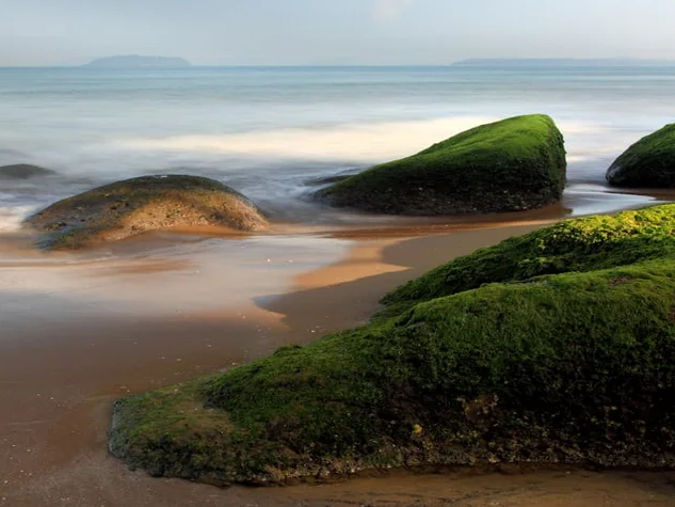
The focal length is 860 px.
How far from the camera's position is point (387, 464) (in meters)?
3.69

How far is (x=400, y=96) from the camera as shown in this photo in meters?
58.2

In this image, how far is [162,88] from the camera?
6997 cm

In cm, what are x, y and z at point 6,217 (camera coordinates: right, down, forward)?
(-460, -50, 1162)

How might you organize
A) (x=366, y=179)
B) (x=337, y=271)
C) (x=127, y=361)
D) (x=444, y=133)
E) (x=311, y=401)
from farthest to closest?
(x=444, y=133), (x=366, y=179), (x=337, y=271), (x=127, y=361), (x=311, y=401)

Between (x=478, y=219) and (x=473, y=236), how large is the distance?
2340 millimetres

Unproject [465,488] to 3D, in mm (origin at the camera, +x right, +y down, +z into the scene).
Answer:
(530, 977, 3609)

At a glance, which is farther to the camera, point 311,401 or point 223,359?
point 223,359

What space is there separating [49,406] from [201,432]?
1114 millimetres

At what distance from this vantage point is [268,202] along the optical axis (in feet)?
45.6

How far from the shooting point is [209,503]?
345 cm

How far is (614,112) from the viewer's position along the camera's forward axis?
39.6m

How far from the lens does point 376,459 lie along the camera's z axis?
3703 mm

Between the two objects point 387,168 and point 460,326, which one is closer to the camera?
point 460,326

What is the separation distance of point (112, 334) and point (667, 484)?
11.9ft

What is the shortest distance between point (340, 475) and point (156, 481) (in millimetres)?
788

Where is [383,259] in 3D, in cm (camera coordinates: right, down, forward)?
(46, 6, 865)

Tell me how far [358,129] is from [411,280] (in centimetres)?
2388

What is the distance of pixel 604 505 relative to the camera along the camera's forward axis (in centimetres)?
353

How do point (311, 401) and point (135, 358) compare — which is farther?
point (135, 358)

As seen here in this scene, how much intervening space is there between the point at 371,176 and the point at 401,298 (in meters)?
6.98

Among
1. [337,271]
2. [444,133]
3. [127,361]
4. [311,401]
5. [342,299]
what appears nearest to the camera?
[311,401]

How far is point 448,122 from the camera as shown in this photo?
35597mm
